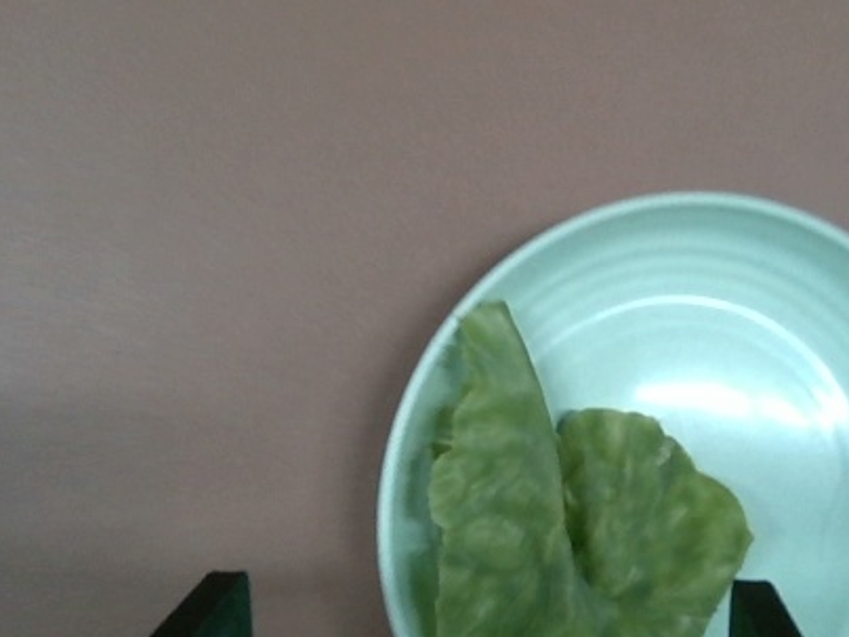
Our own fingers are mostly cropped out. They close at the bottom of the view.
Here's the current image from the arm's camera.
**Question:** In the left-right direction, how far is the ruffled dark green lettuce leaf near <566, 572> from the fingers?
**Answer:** Probably 0.7 in right.

